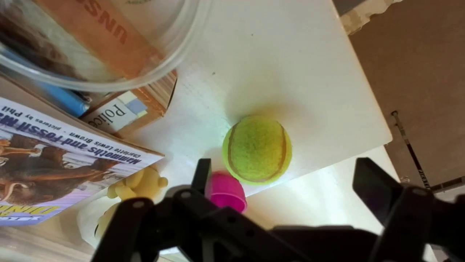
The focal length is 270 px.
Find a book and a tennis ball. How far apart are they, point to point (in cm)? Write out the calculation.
Book: pixel (63, 159), depth ≈ 20.9 cm
Tennis ball: pixel (257, 146), depth ≈ 21.8 cm
Gap across the image ≈ 15.3 cm
Depth gap = 21.8 − 20.9 = 0.9 cm
Distance = √(gap across the image² + depth gap²) = √(15.3² + 0.9²) = 15.3 cm
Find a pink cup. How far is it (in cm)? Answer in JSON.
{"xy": [225, 194], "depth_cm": 29.6}
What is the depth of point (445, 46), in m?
1.439
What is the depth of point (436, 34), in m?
1.392
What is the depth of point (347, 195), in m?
0.748
